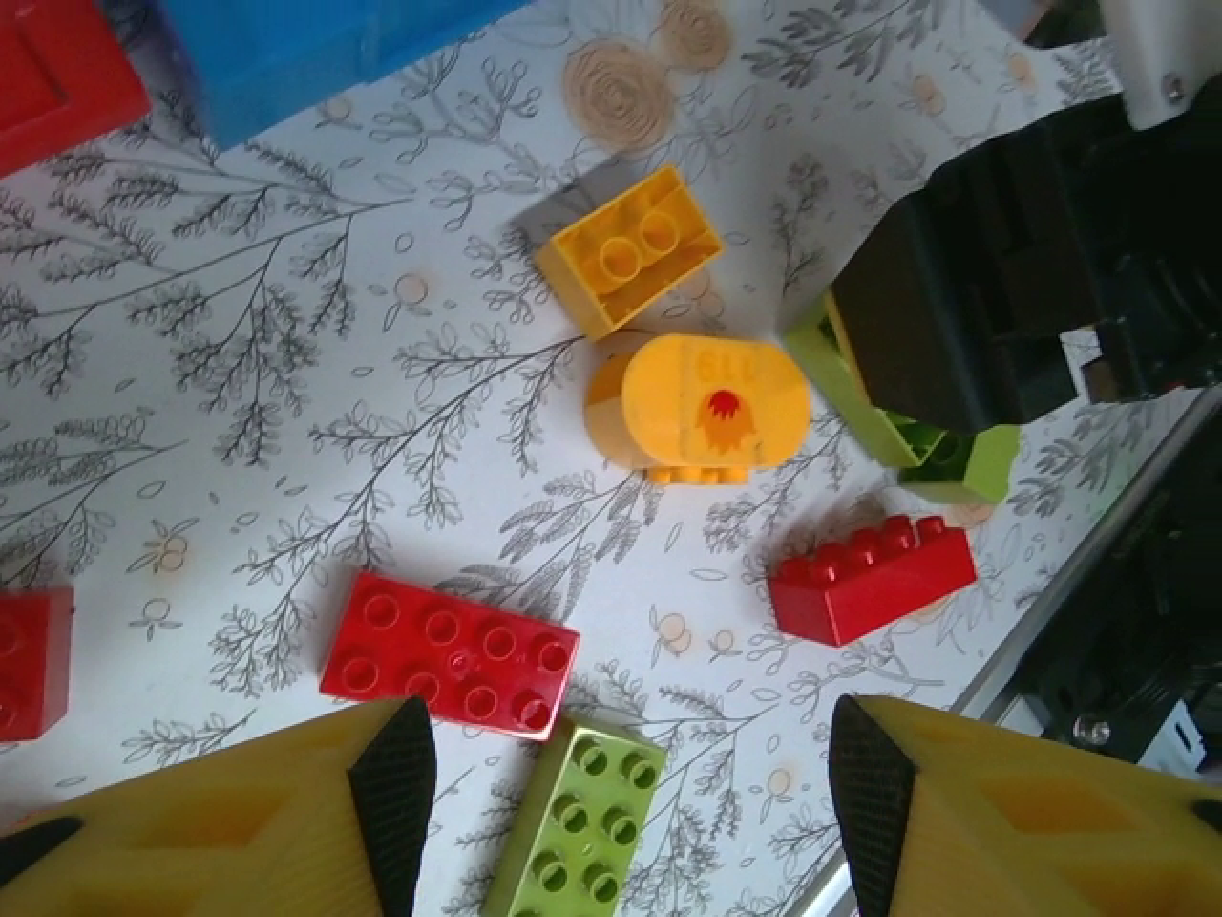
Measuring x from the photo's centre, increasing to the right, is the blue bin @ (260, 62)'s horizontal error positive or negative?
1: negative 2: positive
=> 1
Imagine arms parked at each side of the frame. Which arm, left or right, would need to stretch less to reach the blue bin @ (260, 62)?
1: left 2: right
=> 1
